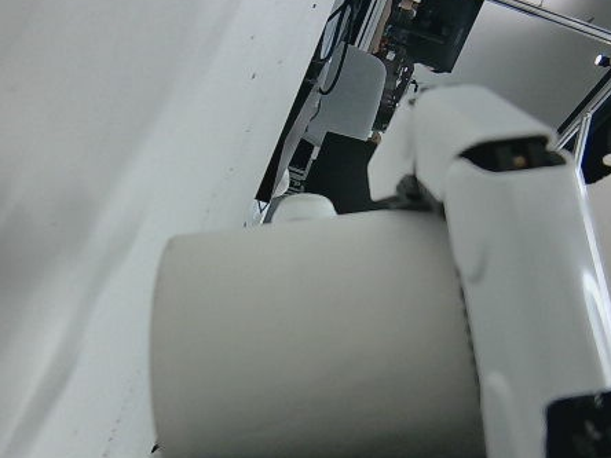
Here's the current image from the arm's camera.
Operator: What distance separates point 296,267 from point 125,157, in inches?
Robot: 5.4
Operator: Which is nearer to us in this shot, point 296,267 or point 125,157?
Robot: point 296,267
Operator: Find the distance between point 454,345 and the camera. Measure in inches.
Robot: 4.4
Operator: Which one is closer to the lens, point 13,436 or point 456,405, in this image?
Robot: point 456,405
